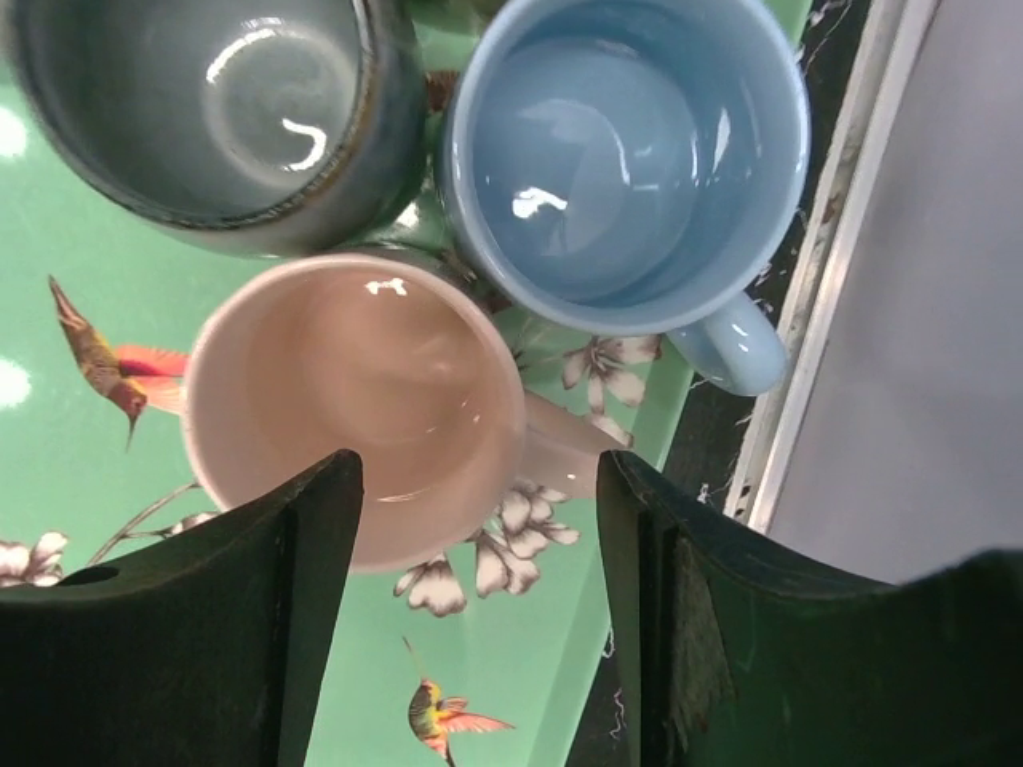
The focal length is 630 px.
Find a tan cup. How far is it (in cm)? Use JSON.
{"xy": [360, 350], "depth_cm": 20.4}
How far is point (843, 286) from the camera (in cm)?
27.9
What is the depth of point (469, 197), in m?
0.15
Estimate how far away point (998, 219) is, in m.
0.22
